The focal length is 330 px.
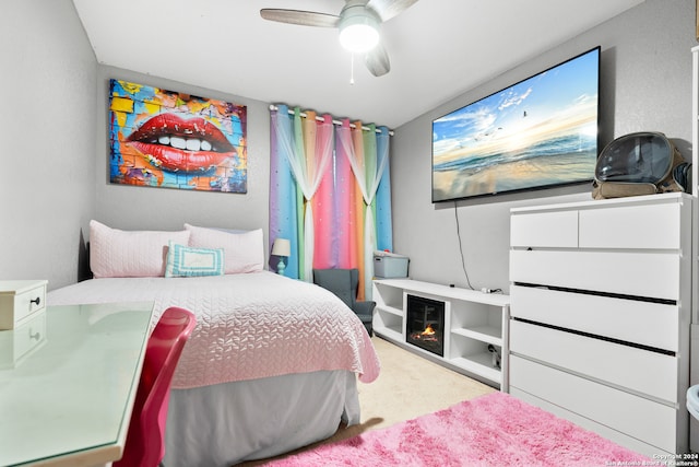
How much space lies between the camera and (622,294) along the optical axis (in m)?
1.62

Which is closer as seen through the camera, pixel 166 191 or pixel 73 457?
pixel 73 457

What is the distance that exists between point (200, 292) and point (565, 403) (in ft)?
6.79

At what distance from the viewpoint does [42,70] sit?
5.35ft

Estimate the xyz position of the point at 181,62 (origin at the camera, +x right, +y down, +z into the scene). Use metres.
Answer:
(-1.40, -1.43, 2.72)

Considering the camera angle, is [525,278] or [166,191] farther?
[166,191]

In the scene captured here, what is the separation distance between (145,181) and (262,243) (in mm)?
1158

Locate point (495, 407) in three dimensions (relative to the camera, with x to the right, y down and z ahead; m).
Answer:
(0.88, 1.05, 1.96)

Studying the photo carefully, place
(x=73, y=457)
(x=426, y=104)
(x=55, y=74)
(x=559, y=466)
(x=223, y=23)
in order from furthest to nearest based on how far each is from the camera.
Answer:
(x=426, y=104), (x=223, y=23), (x=55, y=74), (x=559, y=466), (x=73, y=457)

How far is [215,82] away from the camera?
3.05 m

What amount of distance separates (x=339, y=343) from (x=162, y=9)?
235 cm

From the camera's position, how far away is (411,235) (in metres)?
3.79

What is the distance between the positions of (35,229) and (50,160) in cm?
42

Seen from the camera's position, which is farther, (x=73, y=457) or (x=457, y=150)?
(x=457, y=150)

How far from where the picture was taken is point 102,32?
2344mm

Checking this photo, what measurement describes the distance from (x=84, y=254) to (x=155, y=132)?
1190 millimetres

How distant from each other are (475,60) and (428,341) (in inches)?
92.6

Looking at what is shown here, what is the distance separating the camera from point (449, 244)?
324 cm

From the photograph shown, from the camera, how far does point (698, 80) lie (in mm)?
1541

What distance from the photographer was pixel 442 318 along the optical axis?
2.70 metres

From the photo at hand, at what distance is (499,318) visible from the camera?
271 cm

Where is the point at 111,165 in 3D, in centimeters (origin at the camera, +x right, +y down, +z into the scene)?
(-205, -58, 280)

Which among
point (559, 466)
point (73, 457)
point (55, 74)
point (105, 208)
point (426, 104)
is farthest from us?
point (426, 104)
